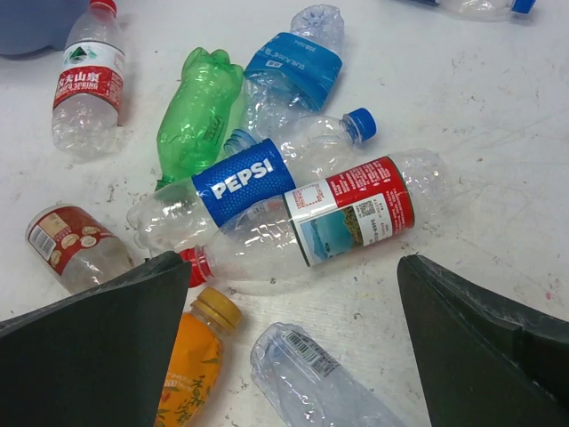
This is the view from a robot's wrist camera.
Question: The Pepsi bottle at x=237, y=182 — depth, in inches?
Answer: 12.7

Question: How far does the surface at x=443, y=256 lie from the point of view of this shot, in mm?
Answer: 318

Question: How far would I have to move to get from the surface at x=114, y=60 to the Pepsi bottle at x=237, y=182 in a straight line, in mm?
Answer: 253

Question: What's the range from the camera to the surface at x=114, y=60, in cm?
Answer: 45.1

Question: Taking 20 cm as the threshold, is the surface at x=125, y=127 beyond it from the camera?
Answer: yes

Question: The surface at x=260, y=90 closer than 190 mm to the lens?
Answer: no

